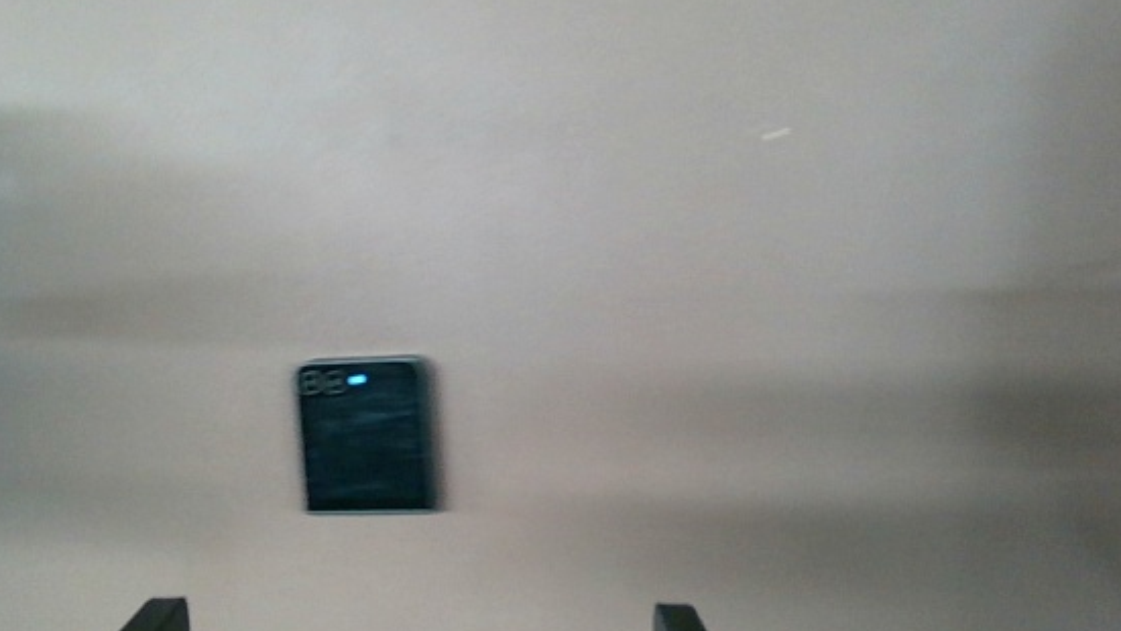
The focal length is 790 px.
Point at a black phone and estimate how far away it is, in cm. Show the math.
Position in the image: (365, 406)
Edge pixels: (361, 359), (370, 511)
Size in pixels = sqrt((370 - 361)**2 + (511 - 359)**2) = 152 px
Real size ~ 8.4 cm
Distance = focal length * real size / size in pixels = 790 * 8.4 / 152 = 43.7 cm
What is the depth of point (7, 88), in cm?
43.4
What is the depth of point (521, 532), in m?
0.42
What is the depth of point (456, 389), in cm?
41.7
